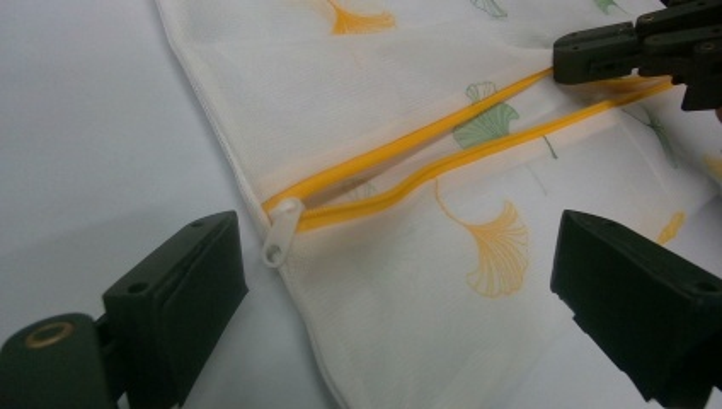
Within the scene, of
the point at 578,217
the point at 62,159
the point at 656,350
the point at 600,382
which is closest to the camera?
the point at 656,350

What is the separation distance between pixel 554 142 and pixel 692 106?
0.250 feet

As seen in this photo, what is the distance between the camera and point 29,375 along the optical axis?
4.8 cm

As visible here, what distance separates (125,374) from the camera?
2.40 inches

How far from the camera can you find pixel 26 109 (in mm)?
111

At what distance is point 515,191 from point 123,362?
166mm

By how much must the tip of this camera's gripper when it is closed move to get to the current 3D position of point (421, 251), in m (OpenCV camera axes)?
(0.014, 0.011, 0.031)

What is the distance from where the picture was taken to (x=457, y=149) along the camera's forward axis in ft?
0.567

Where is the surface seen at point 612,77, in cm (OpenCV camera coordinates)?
(14.9, -7.6, 21.8)

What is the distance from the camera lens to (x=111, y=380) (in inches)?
2.16

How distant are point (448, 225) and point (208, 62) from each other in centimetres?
11.4

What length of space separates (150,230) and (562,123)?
0.703 ft

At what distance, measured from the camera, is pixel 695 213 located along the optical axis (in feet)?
0.775

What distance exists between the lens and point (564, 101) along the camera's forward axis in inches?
8.82

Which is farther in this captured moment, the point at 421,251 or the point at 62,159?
the point at 421,251

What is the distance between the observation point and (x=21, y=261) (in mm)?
97

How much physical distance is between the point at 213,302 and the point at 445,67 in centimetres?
16.5

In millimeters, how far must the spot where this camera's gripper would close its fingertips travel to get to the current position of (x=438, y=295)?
42

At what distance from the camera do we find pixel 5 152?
105mm

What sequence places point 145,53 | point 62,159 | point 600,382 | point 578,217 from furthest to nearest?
1. point 600,382
2. point 145,53
3. point 62,159
4. point 578,217

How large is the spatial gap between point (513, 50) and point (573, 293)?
0.184 metres

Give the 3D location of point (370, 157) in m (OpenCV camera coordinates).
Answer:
(0.004, -0.019, 0.147)

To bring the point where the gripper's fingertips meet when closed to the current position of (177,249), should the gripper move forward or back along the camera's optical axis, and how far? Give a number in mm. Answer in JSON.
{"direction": "back", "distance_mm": 42}

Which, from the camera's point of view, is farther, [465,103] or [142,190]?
[465,103]

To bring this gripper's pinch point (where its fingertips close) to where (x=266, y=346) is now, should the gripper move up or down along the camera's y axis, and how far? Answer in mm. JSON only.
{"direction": "down", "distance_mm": 35}

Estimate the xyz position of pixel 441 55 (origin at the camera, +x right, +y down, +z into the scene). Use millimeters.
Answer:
(43, -79, 196)

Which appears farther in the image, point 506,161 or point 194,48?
point 506,161
